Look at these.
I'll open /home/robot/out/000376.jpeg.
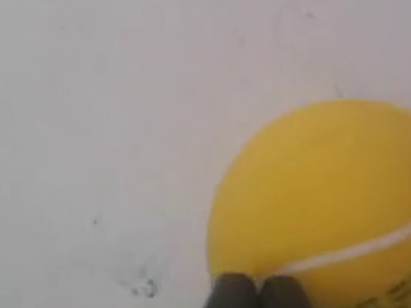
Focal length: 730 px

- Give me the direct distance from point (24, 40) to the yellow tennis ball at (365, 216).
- 3.5in
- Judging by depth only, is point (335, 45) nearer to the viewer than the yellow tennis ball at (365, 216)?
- No
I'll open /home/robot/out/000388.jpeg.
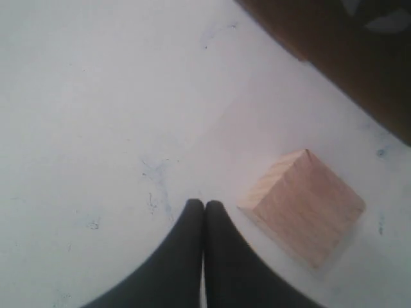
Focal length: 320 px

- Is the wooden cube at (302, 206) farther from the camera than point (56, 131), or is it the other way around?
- Point (56, 131)
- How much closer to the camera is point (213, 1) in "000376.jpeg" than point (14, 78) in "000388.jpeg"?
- 3.9in
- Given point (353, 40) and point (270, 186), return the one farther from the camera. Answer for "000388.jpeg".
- Point (353, 40)
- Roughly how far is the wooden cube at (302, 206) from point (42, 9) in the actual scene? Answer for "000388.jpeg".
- 10.6in
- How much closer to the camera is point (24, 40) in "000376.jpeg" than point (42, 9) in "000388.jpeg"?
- 4.2in
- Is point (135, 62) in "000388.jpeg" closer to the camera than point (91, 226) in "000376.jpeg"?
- No
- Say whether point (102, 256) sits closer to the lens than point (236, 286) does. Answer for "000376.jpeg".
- No
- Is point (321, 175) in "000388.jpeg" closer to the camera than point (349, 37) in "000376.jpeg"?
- No
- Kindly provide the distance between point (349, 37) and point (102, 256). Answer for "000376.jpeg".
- 3.0in
